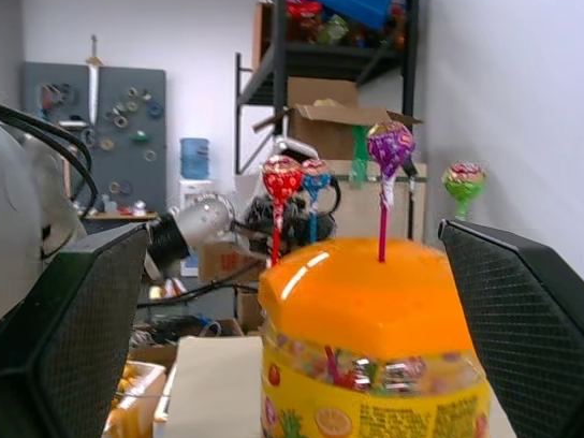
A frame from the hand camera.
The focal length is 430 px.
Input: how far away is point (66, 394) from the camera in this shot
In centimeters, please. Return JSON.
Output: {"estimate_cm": 6.1}
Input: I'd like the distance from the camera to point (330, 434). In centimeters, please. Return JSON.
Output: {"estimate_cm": 21.7}
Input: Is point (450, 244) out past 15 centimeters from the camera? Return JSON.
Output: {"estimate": false}
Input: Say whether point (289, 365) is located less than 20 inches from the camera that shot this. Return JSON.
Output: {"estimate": true}
